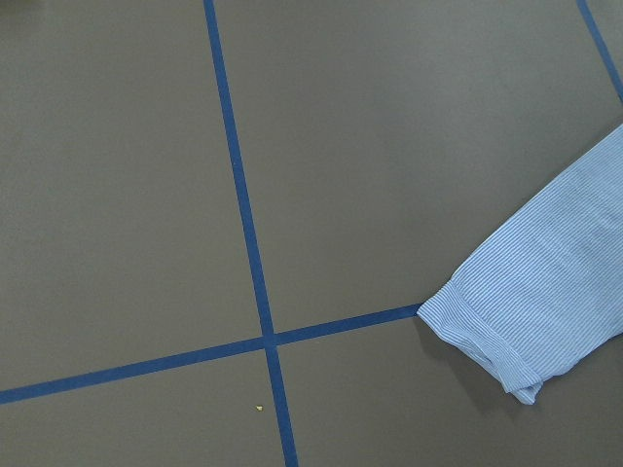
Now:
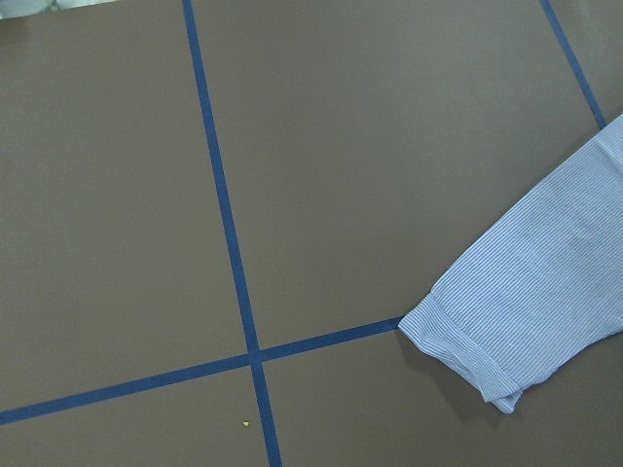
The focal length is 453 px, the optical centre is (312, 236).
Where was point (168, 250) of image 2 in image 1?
[182, 229]
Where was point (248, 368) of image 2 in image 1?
[262, 351]
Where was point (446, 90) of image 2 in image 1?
[470, 73]
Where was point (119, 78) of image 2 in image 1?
[133, 51]
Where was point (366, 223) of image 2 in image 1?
[386, 206]
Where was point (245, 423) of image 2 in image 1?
[259, 407]
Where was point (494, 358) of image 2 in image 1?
[515, 348]
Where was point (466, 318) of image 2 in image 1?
[487, 307]
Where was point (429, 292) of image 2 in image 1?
[450, 279]
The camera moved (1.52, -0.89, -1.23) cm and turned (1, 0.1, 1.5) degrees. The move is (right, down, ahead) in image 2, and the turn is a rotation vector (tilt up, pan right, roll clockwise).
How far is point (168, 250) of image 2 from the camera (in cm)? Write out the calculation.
Same point in image 1: (182, 229)
Lens distortion: small
Corrected for the turn = (182, 229) rotated by (-1, -0.1, -1.5) degrees = (181, 240)
Shift in x = 181 - 168 = 13 px
Pixels from centre = 181 - 312 = -131 px
Depth = (focal length × move right - pixels from centre × move ahead) / shift = (453 × 1.52 - (-131) × (-1.23)) / 13 = (688.56 - 161.13) / 13 = 527.43 / 13 = 40.6 cm
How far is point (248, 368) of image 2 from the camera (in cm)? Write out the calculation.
Same point in image 1: (262, 351)
Lens distortion: small
Corrected for the turn = (262, 351) rotated by (-1, -0.1, -1.5) degrees = (264, 361)
Shift in x = 264 - 248 = 16 px
Pixels from centre = 264 - 312 = -48 px
Depth = (focal length × move right - pixels from centre × move ahead) / shift = (453 × 1.52 - (-48) × (-1.23)) / 16 = (688.56 - 59.04) / 16 = 629.52 / 16 = 39.3 cm
